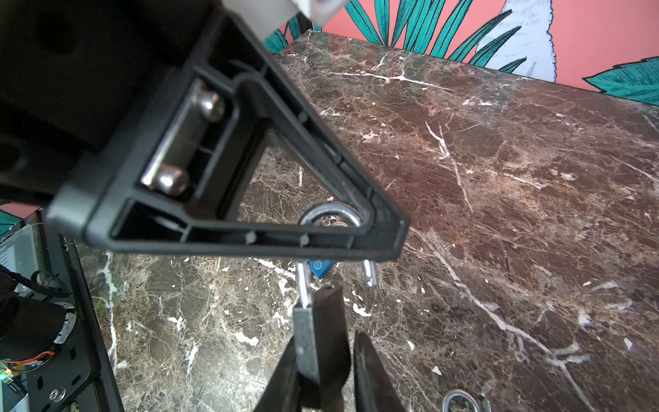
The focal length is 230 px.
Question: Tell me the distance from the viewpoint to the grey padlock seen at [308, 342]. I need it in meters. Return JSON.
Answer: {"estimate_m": 0.073}

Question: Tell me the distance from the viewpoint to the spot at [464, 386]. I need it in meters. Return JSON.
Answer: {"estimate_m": 0.209}

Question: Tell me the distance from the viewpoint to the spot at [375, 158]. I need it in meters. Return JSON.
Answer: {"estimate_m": 0.366}

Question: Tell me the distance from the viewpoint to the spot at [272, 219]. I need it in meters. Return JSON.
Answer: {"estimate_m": 0.346}

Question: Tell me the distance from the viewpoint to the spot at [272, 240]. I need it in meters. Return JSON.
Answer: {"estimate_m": 0.066}

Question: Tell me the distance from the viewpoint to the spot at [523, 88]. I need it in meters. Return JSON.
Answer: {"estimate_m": 0.378}

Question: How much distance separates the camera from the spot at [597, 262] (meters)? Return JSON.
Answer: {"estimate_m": 0.237}

